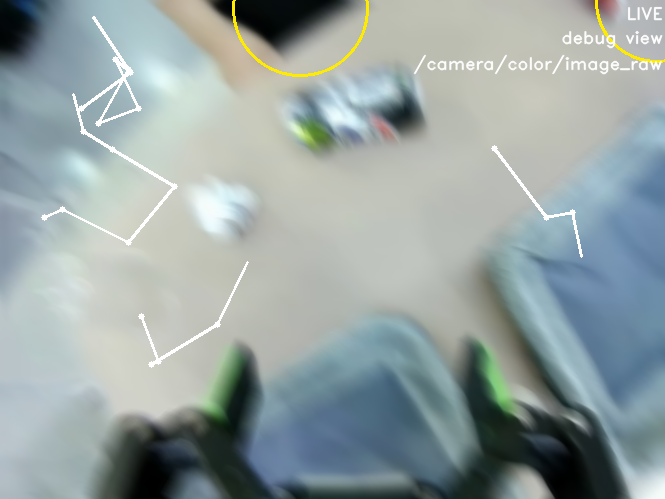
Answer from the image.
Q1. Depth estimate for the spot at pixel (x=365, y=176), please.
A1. 0.330 meters

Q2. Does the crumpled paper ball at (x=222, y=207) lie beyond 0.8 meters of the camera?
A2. no

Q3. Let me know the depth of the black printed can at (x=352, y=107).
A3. 0.300 meters

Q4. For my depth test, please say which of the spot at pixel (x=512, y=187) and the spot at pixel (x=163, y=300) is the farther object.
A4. the spot at pixel (x=163, y=300)

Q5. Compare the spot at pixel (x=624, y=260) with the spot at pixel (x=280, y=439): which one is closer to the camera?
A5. the spot at pixel (x=624, y=260)

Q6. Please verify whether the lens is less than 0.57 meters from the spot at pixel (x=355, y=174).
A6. yes

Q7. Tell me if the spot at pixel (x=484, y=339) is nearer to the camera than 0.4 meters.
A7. yes

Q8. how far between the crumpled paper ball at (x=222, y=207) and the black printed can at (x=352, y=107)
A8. 0.148 meters

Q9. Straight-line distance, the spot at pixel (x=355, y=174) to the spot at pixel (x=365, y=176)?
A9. 0.009 meters

